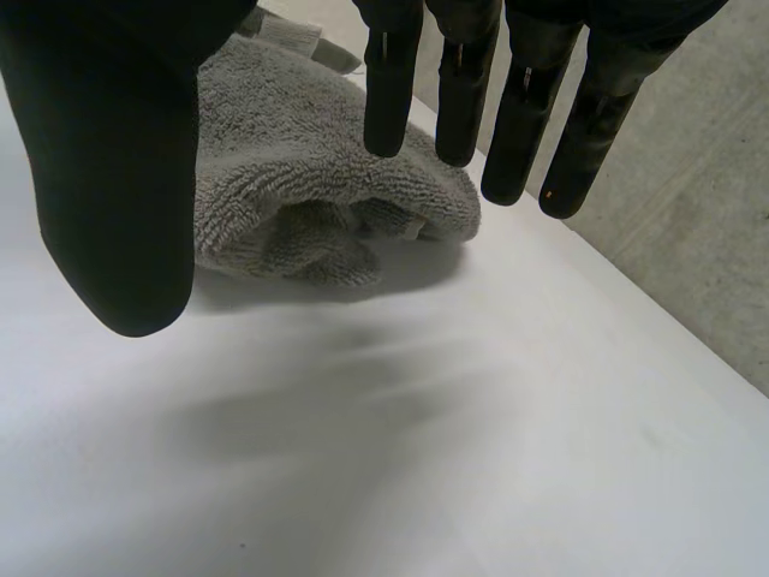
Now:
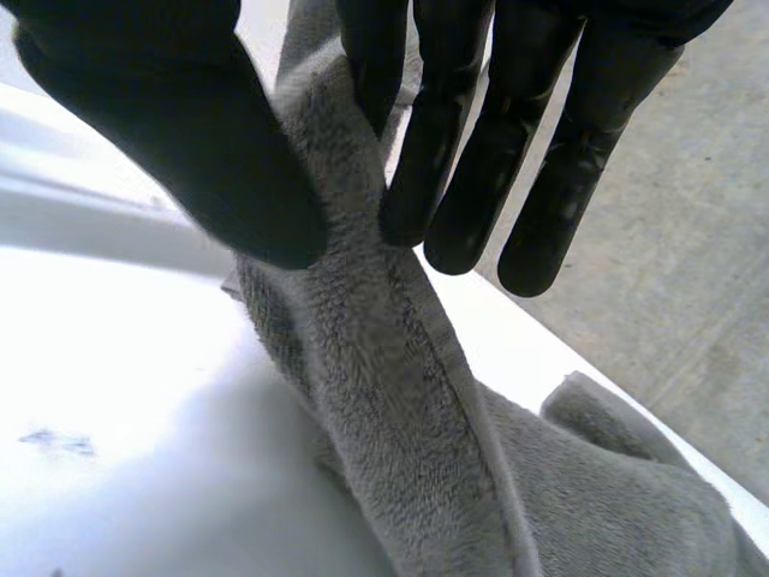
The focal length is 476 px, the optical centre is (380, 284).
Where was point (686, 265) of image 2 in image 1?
[665, 112]
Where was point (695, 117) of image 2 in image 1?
out of view
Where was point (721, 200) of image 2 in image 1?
[712, 37]
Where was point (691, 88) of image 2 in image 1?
out of view
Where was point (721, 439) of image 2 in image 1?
[673, 285]
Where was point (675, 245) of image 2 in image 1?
[657, 92]
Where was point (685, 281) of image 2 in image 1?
[661, 130]
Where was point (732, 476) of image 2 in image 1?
[677, 319]
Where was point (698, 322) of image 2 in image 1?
[668, 172]
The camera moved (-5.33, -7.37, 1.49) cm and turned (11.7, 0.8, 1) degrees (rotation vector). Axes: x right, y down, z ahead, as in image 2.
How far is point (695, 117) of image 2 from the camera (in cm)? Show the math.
Same point in image 1: out of view, so can't triangulate
Depth ≈ 63.8 cm
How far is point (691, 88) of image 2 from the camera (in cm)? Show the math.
Same point in image 1: out of view, so can't triangulate
Depth ≈ 64.6 cm
